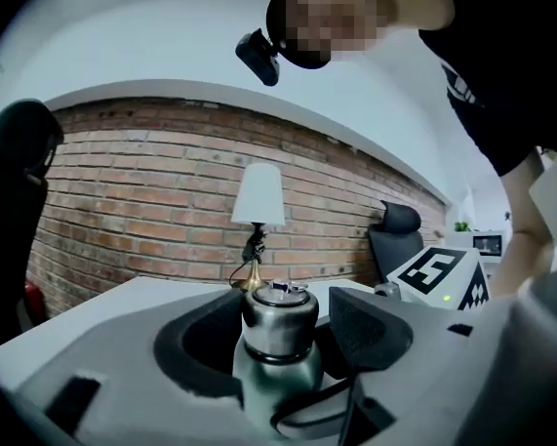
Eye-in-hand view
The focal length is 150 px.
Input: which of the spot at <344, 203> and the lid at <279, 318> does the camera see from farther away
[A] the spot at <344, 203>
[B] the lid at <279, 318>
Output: A
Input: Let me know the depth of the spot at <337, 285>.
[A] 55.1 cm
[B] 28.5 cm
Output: A
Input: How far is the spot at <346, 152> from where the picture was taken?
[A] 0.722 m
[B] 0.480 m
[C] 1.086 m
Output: A
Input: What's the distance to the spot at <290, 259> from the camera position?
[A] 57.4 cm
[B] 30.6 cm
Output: A
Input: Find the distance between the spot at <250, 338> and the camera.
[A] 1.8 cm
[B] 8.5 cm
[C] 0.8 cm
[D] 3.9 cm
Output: B
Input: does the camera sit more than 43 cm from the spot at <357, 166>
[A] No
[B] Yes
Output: B
